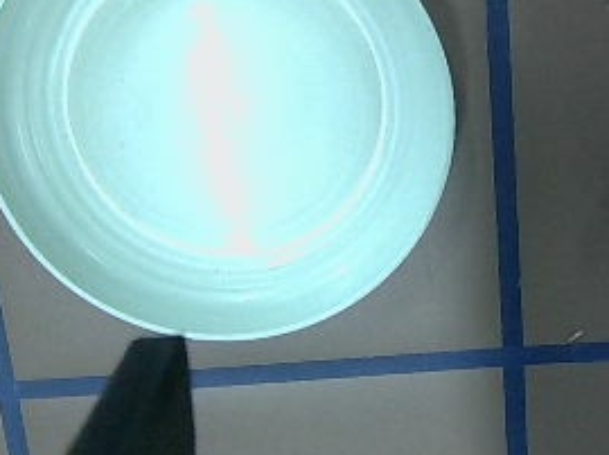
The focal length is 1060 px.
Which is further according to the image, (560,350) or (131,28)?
(560,350)

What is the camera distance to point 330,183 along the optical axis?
1.526 ft

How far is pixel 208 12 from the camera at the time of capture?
442 mm

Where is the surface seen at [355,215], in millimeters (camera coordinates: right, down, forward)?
(22, -5, 466)

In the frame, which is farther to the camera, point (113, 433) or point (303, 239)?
point (303, 239)

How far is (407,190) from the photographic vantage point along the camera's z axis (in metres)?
0.45

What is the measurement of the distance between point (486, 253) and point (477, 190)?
0.102 feet

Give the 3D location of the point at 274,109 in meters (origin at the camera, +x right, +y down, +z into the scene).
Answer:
(-0.013, -0.051, 0.456)

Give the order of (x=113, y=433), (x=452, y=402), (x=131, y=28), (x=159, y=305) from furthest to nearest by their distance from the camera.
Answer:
(x=452, y=402)
(x=159, y=305)
(x=131, y=28)
(x=113, y=433)

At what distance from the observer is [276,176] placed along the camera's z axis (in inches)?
18.38

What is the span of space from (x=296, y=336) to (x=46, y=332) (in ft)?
0.38

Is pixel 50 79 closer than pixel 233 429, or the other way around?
pixel 50 79

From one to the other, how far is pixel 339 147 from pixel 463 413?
147 mm

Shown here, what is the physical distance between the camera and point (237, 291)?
48.0 cm

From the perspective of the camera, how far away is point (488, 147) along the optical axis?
18.12 inches

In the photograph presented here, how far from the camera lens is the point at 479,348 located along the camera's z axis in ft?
1.64

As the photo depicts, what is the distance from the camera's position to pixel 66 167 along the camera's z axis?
0.47 m

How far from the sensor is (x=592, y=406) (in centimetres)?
50.5

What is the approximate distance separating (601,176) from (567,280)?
52mm

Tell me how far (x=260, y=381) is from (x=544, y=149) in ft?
0.57

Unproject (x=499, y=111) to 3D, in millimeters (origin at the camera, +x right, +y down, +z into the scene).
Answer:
(85, -50, 454)

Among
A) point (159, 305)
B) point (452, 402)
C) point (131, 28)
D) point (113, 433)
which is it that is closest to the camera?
point (113, 433)

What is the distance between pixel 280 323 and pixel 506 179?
11.8 cm
